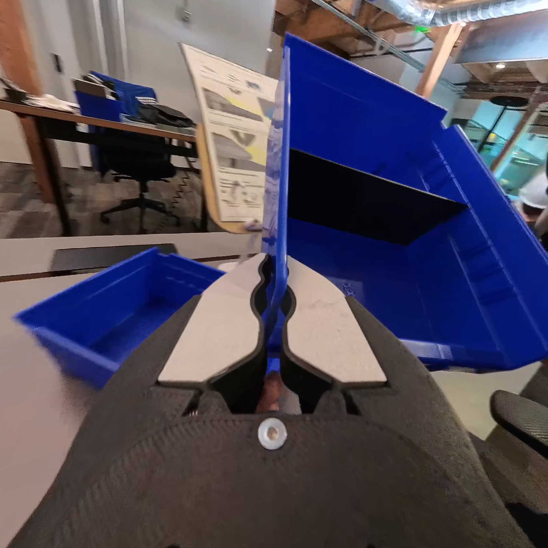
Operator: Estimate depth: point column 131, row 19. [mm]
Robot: 3013 mm
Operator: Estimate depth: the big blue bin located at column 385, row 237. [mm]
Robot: 271 mm
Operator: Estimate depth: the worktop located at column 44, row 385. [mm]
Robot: 292 mm
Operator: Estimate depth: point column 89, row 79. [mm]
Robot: 1305 mm
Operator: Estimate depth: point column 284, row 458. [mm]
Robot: 45 mm
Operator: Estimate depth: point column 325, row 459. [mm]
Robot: 45 mm
